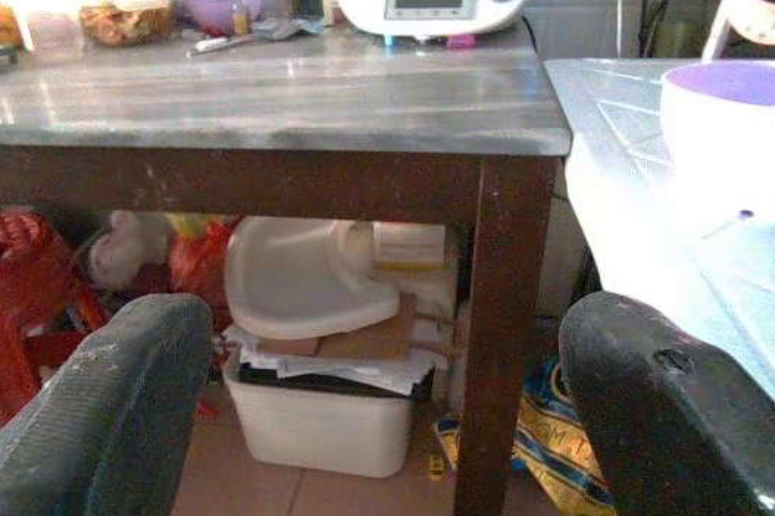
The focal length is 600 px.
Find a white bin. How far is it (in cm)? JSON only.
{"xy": [296, 428], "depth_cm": 101.9}
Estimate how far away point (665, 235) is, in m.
0.298
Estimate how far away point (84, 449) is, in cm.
6.1
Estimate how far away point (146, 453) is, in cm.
7.2
